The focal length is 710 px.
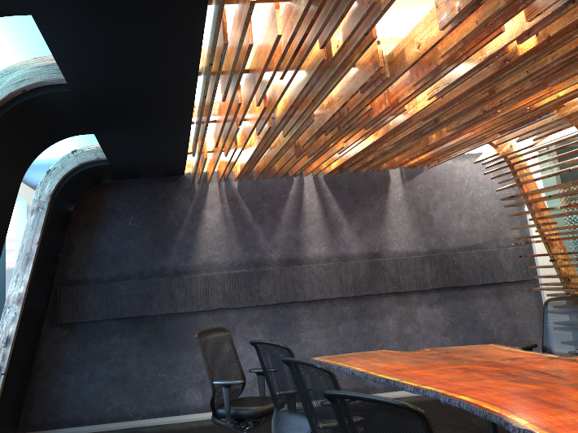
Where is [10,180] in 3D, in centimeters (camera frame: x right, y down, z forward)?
(-229, -28, 582)

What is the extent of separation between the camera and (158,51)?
4128mm

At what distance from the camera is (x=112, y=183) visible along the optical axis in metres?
9.55

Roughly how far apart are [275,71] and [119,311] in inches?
231

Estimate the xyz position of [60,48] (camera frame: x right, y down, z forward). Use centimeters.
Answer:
(-130, -94, 389)

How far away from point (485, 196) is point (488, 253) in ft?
2.60

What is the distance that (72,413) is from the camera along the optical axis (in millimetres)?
9269

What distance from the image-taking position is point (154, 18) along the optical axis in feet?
11.7

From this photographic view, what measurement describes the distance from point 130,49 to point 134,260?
5.81 metres

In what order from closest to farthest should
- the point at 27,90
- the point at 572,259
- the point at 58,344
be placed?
1. the point at 27,90
2. the point at 572,259
3. the point at 58,344

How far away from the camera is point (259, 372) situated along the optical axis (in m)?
7.23

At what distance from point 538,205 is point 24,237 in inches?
231

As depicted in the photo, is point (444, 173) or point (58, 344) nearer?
point (58, 344)

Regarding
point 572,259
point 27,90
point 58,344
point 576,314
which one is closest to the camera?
point 27,90

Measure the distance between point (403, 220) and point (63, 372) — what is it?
191 inches

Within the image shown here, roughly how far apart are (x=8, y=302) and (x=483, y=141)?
18.1 ft

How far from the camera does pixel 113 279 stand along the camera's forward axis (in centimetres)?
946

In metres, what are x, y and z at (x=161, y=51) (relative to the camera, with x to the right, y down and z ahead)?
(-0.76, -0.97, 4.14)

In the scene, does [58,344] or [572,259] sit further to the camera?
[58,344]

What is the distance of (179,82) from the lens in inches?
192

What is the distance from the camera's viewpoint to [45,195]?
25.6 feet

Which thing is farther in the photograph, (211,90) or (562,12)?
(211,90)

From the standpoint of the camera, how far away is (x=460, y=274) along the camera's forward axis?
10196mm
